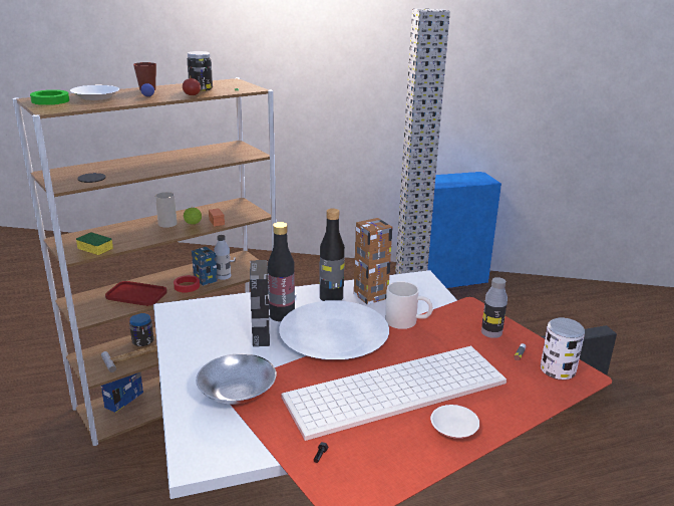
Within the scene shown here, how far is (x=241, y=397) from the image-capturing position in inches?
49.67

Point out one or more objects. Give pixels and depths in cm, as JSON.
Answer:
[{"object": "bottle", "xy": [332, 260], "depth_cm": 155.4}, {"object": "box", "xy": [372, 260], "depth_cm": 155.0}, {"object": "bowl", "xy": [236, 377], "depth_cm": 131.6}]

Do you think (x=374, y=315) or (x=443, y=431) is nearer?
(x=443, y=431)

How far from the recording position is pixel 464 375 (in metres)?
1.307

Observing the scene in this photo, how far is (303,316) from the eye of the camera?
1514mm

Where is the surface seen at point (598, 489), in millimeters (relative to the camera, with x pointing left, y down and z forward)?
(-927, 840, 2270)

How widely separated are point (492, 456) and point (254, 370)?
142.6 cm

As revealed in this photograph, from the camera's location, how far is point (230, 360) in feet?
4.374

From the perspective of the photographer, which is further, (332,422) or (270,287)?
(270,287)

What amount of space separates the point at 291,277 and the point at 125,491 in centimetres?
124.4

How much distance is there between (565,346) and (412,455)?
39.8 centimetres

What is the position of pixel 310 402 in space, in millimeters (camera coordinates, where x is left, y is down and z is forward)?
(50, 280, 1229)

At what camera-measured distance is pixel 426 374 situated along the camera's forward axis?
1309mm

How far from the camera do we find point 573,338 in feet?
4.192

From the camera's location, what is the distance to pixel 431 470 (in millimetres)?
1095

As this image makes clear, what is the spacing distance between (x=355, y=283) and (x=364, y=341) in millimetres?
223

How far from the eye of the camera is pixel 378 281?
1587 mm

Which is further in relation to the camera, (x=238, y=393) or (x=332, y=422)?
(x=238, y=393)
